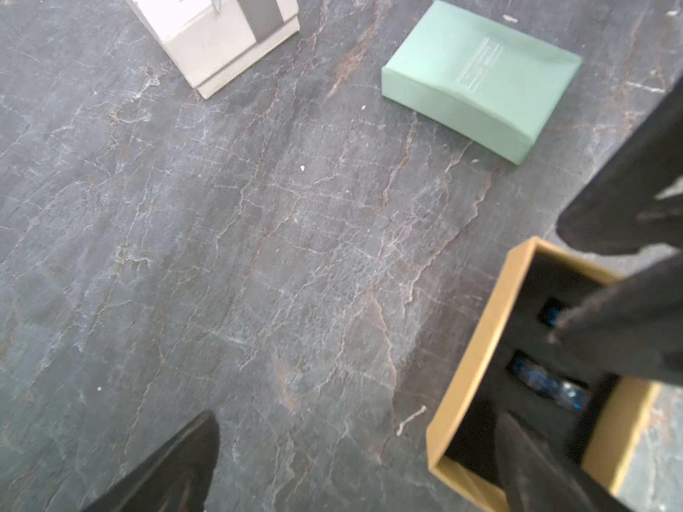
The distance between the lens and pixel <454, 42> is 143 mm.
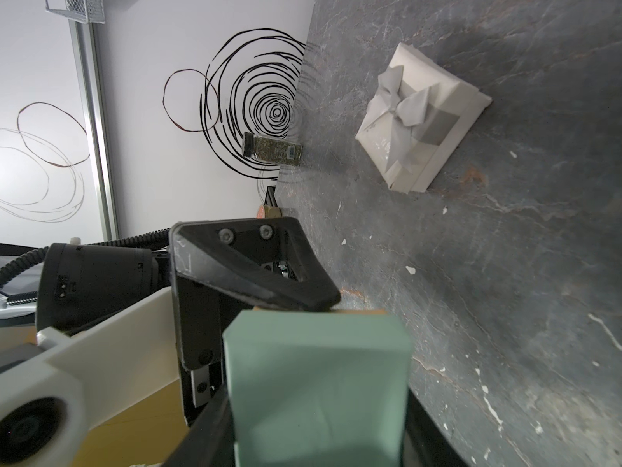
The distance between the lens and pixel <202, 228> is 128 mm.
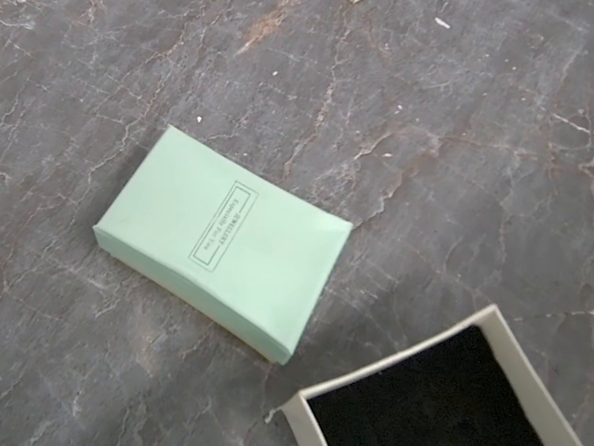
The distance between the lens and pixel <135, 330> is 185 mm.
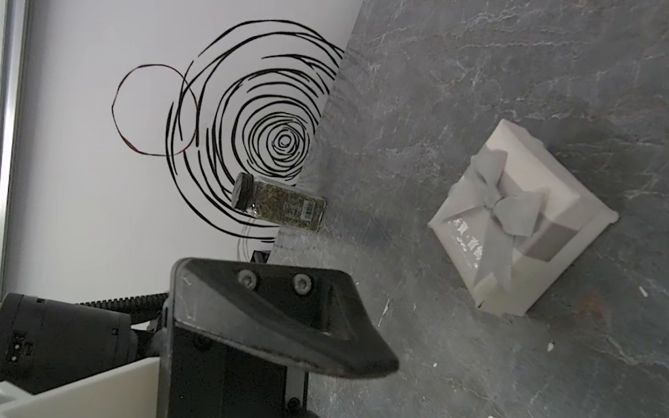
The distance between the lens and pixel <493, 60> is 356 mm.
